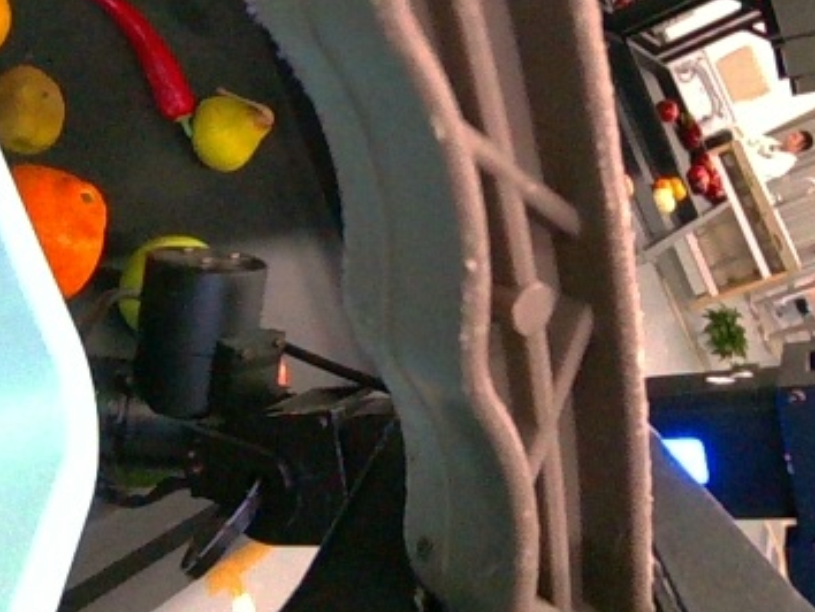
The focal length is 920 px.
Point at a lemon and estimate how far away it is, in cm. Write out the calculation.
Position in the image: (24, 97)
Edges: (11, 71), (43, 150)
Size in pixels = √((43 - 11)² + (150 - 71)²) = 85 px
True size ≈ 6.1 cm
Depth = focal length · true size / size in pixels = 920 · 6.1 / 85 = 66.0 cm
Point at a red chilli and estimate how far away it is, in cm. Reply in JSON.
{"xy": [173, 93], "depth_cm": 85.5}
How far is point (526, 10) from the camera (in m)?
0.062
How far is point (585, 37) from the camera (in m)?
0.062
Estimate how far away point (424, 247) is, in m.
0.062
